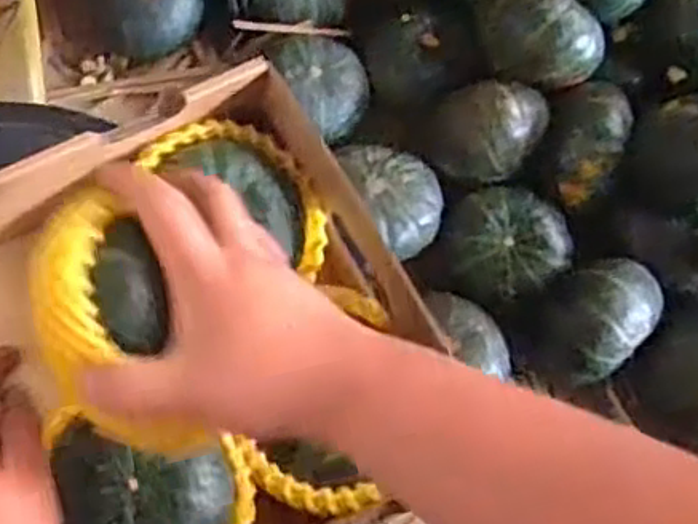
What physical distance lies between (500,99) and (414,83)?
0.068 meters

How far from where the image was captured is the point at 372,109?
2.497ft

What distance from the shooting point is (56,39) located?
0.739 metres

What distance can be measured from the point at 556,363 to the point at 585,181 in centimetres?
13.4

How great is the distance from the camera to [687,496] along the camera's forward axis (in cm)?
32.5

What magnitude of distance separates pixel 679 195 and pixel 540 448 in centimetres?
41.2

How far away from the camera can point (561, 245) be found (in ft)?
2.384

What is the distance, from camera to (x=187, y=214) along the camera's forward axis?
0.393 metres

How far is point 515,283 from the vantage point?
0.703 metres

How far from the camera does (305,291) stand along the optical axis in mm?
396

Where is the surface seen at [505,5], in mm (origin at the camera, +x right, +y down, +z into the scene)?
(108, -189, 714)

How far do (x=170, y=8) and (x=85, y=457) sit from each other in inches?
15.18

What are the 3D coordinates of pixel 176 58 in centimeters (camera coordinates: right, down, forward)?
(-14.4, -16.9, 75.3)

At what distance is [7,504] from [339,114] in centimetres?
43.0

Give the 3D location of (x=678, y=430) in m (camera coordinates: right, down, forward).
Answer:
(0.220, 0.115, 0.724)

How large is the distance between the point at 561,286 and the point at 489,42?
0.607ft

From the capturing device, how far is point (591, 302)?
2.260 ft

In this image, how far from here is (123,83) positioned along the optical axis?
2.434 feet
